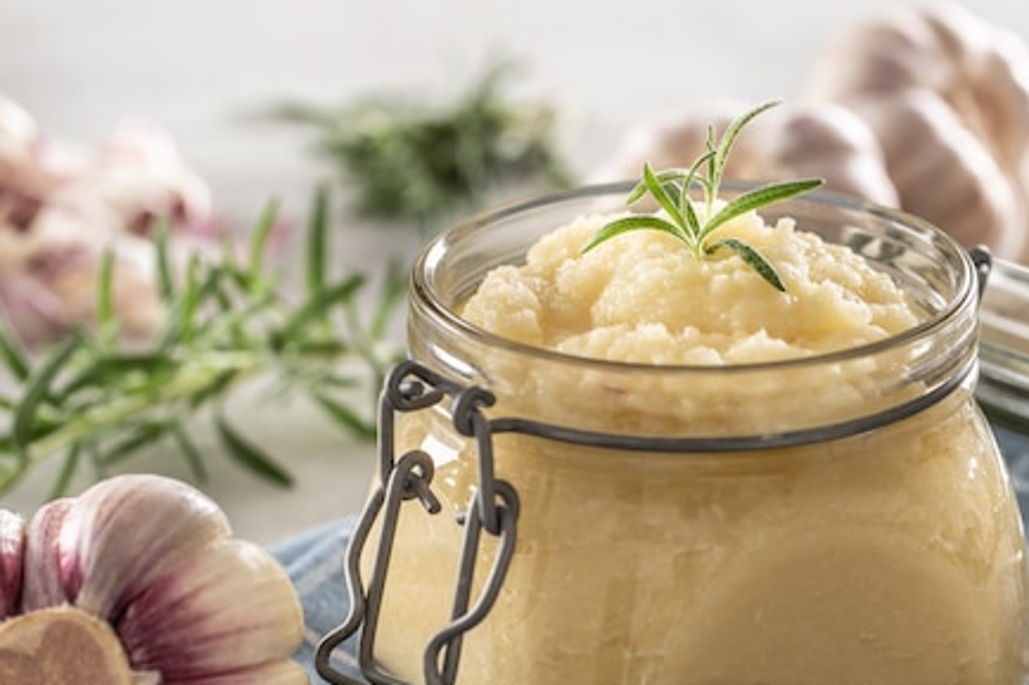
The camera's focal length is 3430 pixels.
* **3D dist the glass jar at column 688, row 543 to the garlic bulb at column 84, row 676:** 8.6 centimetres
